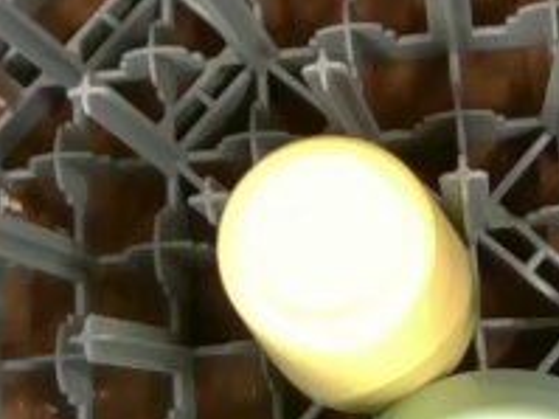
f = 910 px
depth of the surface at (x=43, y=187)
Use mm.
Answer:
Approx. 371 mm
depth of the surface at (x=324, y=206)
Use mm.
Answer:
Approx. 236 mm
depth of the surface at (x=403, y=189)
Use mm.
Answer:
Approx. 235 mm
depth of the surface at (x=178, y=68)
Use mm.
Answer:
Approx. 363 mm
